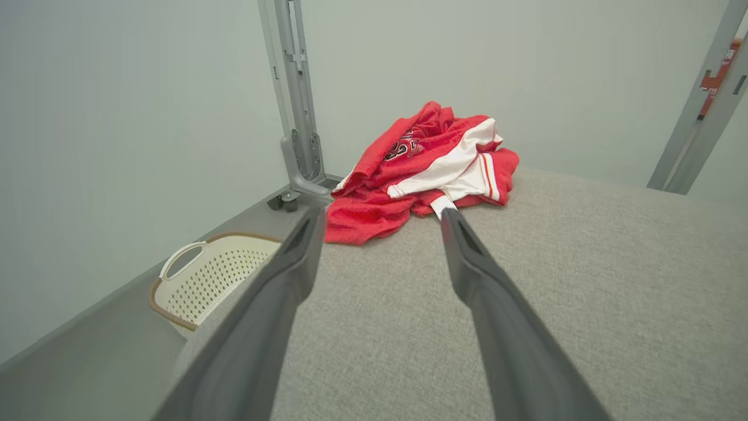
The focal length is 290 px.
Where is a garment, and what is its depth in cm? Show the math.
Pixel: (437, 165)
Edges: (399, 119), (426, 214)
Span in the image = sqrt((426 - 399)^2 + (214 - 119)^2) = 99 px
Physical span ≈ 12.7 cm
Distance from the camera = focal length * physical span / span in the image = 290 * 12.7 / 99 = 37.2 cm
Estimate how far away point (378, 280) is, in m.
0.269
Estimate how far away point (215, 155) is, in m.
0.754
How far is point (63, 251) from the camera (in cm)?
52.5
